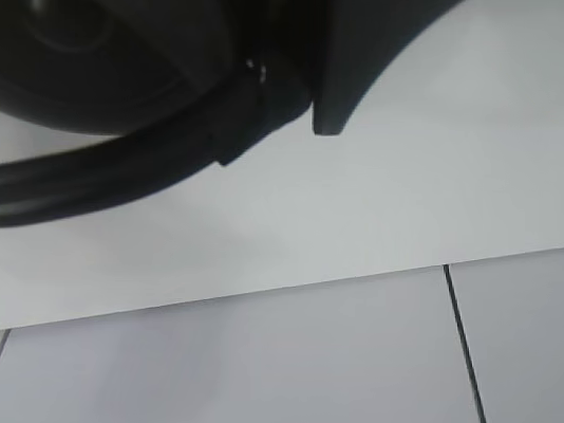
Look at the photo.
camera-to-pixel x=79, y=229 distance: 0.462 m.
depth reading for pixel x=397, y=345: 0.444 m.
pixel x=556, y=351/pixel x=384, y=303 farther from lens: Pixel x=384, y=303.
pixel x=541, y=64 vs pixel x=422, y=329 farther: Pixel x=422, y=329.
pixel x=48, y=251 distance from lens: 0.483 m.
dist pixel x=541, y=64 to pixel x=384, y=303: 0.205 m.
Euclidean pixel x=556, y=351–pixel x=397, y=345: 0.100 m.
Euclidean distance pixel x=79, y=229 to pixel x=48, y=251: 0.040 m.
